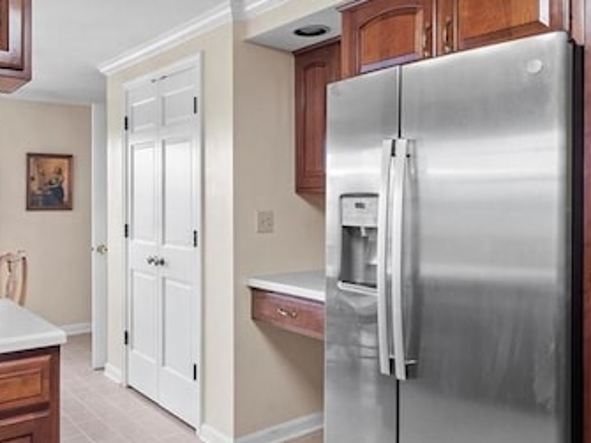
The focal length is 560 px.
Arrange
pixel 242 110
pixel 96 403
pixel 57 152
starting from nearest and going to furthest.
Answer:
pixel 242 110, pixel 96 403, pixel 57 152

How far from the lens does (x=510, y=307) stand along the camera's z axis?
71.8 inches

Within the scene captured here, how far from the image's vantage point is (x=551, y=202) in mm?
1729

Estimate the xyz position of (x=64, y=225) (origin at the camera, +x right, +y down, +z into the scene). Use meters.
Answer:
(-2.36, 0.04, 5.44)

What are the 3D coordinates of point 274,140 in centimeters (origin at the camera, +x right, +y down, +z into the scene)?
(-13, -47, 324)

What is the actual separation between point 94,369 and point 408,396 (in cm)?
314

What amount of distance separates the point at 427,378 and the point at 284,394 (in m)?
1.45

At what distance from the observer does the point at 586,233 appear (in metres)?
1.77

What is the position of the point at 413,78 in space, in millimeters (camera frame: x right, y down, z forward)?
(412, -512, 2047)

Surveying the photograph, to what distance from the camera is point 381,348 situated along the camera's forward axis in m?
2.11

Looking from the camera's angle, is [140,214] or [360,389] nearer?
[360,389]

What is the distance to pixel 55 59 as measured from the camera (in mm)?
3890

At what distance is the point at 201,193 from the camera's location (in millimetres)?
3228

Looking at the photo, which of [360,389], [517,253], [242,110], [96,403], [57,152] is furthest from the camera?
[57,152]

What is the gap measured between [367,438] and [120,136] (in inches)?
108

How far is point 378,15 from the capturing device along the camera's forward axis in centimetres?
235

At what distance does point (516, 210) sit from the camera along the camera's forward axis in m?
1.80

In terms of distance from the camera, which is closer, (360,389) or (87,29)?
(360,389)

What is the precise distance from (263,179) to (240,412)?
4.24 feet

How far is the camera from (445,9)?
212cm

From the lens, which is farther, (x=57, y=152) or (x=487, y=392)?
(x=57, y=152)

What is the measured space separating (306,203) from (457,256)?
5.20 feet

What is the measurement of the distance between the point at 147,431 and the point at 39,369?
181cm
